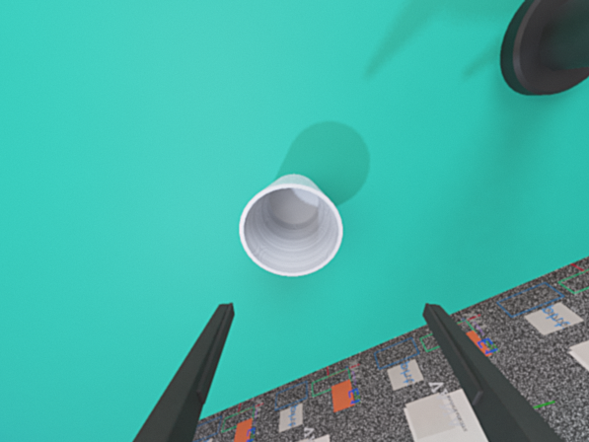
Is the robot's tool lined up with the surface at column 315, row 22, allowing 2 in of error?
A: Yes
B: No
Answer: B
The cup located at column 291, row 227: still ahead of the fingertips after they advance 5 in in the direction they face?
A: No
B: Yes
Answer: B
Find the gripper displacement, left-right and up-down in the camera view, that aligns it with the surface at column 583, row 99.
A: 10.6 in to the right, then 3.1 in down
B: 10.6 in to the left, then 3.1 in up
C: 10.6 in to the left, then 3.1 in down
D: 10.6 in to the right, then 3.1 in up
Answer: D
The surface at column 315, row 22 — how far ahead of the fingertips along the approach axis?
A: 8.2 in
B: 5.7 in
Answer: A
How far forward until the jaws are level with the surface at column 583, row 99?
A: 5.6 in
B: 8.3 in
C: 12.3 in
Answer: B
